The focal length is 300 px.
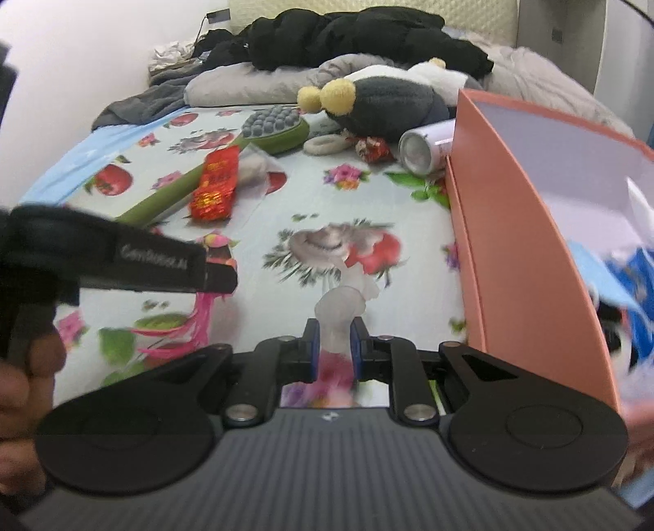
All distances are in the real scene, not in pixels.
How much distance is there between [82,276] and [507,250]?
0.626 feet

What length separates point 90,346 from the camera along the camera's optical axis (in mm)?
194

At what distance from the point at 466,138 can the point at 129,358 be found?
0.355 metres

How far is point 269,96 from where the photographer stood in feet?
1.948

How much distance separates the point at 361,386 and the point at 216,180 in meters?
0.281

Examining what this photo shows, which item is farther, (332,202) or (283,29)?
(283,29)

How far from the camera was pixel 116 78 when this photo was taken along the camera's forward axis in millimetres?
1146

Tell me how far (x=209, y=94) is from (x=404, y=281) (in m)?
0.659

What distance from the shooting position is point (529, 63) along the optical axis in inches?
31.59

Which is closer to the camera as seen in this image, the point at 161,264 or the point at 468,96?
the point at 161,264

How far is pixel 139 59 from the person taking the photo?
49.42 inches

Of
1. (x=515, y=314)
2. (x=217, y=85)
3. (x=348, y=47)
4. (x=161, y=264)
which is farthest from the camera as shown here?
(x=217, y=85)

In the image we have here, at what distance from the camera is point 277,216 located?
0.314 m

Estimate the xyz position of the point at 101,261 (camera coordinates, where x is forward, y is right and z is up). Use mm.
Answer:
(75, -72, -3)

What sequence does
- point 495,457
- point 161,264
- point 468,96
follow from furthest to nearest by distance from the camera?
point 468,96 > point 161,264 > point 495,457

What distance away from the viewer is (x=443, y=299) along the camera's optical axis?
22.7 cm

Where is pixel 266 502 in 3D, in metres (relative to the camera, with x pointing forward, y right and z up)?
(0.033, -0.010, -0.038)

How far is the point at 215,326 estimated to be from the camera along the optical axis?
0.217m

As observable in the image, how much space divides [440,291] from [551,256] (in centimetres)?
13.8

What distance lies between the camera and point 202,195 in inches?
12.39

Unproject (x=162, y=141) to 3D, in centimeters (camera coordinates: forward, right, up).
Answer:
(48.3, -32.2, 21.0)

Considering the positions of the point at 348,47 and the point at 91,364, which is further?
the point at 348,47

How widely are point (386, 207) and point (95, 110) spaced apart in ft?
5.345
